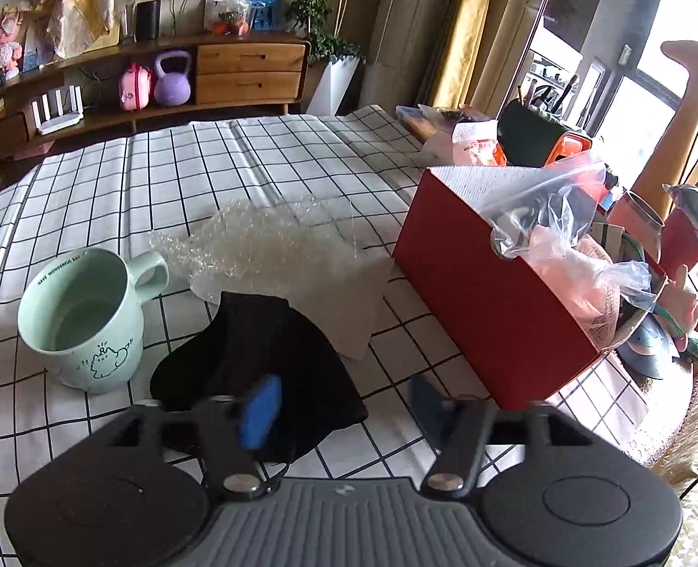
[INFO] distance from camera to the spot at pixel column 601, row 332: 9.3 inches.
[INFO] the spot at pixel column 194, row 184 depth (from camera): 14.6 inches.
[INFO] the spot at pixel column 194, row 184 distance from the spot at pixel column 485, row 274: 13.0 inches.
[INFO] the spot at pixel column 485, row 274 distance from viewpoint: 9.8 inches.
